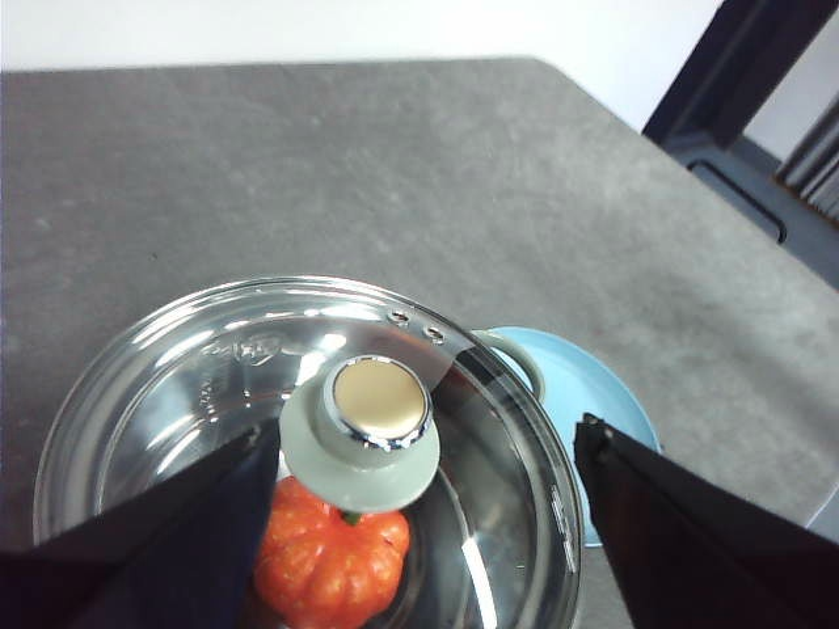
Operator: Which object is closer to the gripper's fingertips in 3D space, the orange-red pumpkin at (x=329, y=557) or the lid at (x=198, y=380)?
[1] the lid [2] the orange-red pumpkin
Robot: 2
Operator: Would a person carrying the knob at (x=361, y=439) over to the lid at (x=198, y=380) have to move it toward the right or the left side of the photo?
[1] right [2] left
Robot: 2
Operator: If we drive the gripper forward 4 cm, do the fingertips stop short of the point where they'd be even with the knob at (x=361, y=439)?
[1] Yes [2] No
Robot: 1
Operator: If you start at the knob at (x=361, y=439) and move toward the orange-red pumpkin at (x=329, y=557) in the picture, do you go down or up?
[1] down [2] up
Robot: 1
